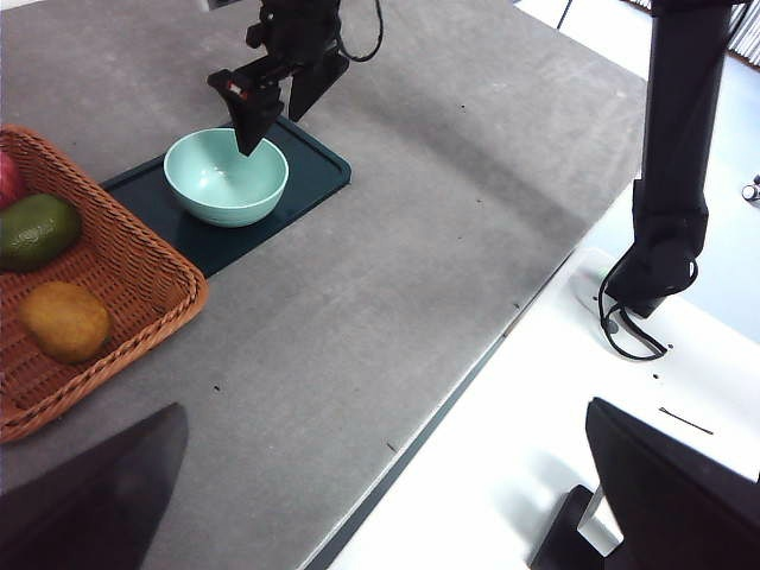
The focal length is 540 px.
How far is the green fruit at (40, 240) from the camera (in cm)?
48.1
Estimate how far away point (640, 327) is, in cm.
60.3
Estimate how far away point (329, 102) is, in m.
0.748
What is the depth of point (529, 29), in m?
0.999
